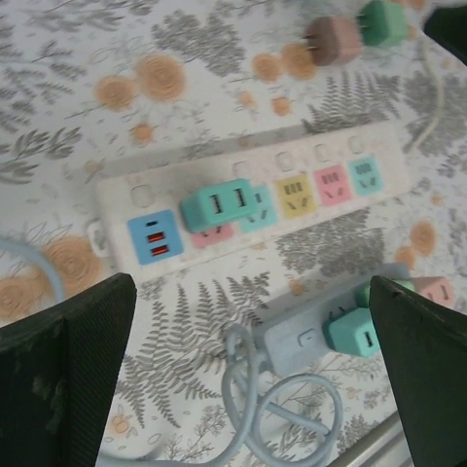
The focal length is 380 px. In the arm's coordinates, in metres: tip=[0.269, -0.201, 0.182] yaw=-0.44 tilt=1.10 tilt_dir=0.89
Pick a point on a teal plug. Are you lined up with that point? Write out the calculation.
Teal plug: at (224, 203)
Where the gripper would land if lowered straight down: (160, 290)
Error right in the image ≈ 0.024 m
Error up in the image ≈ 0.055 m
Image right, in the arm's axes = (cos(yaw), sin(yaw)) = (cos(-0.44), sin(-0.44)) = (0.905, -0.426)
Image up, in the arm's axes = (-sin(yaw), cos(yaw)) = (0.426, 0.905)
Move = error right × image right + error up × image up = 0.024 × (0.905, -0.426) + 0.055 × (0.426, 0.905) = (0.045, 0.040) m
Target = tip + move = (0.269, -0.201) + (0.045, 0.040) = (0.314, -0.161) m
Distance to move = √(0.045² + 0.040²) = 0.060 m
Lined up (within 0.02 m)? 0.060 ≥ 0.02, so no
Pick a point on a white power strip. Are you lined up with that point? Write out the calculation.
White power strip: at (310, 180)
Where the gripper would land if lowered straight down: (160, 290)
Error right in the image ≈ 0.122 m
Error up in the image ≈ 0.098 m
Image right, in the arm's axes = (cos(yaw), sin(yaw)) = (cos(-0.44), sin(-0.44)) = (0.905, -0.426)
Image up, in the arm's axes = (-sin(yaw), cos(yaw)) = (0.426, 0.905)
Move = error right × image right + error up × image up = 0.122 × (0.905, -0.426) + 0.098 × (0.426, 0.905) = (0.152, 0.037) m
Target = tip + move = (0.269, -0.201) + (0.152, 0.037) = (0.421, -0.164) m
Distance to move = √(0.152² + 0.037²) = 0.156 m
Lined up (within 0.02 m)? 0.156 ≥ 0.02, so no
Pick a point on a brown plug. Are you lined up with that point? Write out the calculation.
Brown plug: at (334, 41)
Where the gripper would land if lowered straight down: (160, 290)
Error right in the image ≈ 0.154 m
Error up in the image ≈ 0.247 m
Image right, in the arm's axes = (cos(yaw), sin(yaw)) = (cos(-0.44), sin(-0.44)) = (0.905, -0.426)
Image up, in the arm's axes = (-sin(yaw), cos(yaw)) = (0.426, 0.905)
Move = error right × image right + error up × image up = 0.154 × (0.905, -0.426) + 0.247 × (0.426, 0.905) = (0.245, 0.158) m
Target = tip + move = (0.269, -0.201) + (0.245, 0.158) = (0.514, -0.043) m
Distance to move = √(0.245² + 0.158²) = 0.292 m
Lined up (within 0.02 m)? 0.292 ≥ 0.02, so no
